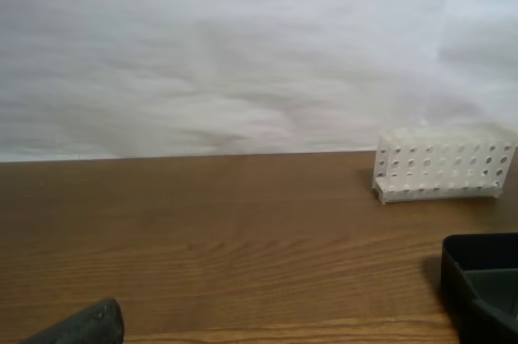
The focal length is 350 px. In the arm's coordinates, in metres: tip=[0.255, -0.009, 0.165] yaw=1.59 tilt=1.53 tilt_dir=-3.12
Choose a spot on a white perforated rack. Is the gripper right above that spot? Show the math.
White perforated rack: pixel (438, 161)
Spot straight below the gripper: below the picture
Gap right in the picture ≈ 0.187 m
Gap up in the picture ≈ 0.363 m
Picture right, in the arm's axes = (cos(yaw), sin(yaw)) = (cos(1.59), sin(1.59)) = (-0.019, 1.000)
Picture up, in the arm's axes = (-sin(yaw), cos(yaw)) = (-1.000, -0.019)
Move = gap right × picture right + gap up × picture up = 0.187 × (-0.019, 1.000) + 0.363 × (-1.000, -0.019) = (-0.367, 0.180) m
Target = tip + move = (0.255, -0.009) + (-0.367, 0.180) = (-0.112, 0.171) m
Distance to move = √((-0.367)² + 0.180²) = 0.409 m
Lined up (within 0.02 m)? 0.409 ≥ 0.02, so no
